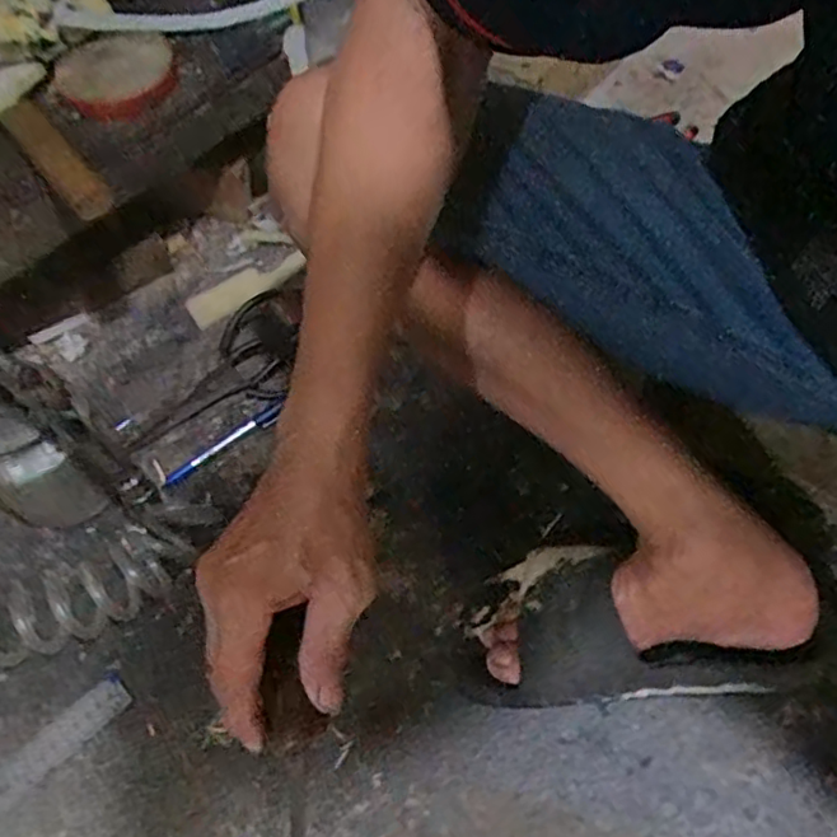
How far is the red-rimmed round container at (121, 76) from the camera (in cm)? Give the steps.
Opposite edges: (52, 79), (176, 78)
Actual size ≈ 10.6 cm
Size in the image = √((176 − 52)² + (79 − 78)²) = 124 px
Focal length ≈ 740 px
Distance = focal length × actual size ÷ size in the image = 740 × 10.6 ÷ 124 = 63.3 cm
